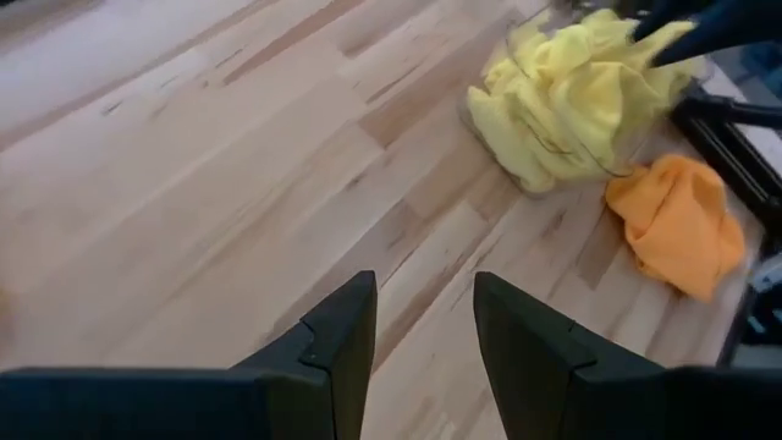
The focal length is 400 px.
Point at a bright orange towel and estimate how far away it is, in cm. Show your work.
Pixel: (682, 231)
Edge pixels: (652, 167), (713, 288)
Apparent size = sqrt((713 - 652)**2 + (288 - 167)**2) = 136 px
Real size ~ 15.7 cm
Distance = focal length * real size / apparent size = 400 * 15.7 / 136 = 46.2 cm
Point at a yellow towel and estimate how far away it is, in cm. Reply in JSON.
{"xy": [555, 111], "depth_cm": 36.9}
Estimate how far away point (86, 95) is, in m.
0.307
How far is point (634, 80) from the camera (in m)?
0.356
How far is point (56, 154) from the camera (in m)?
0.291
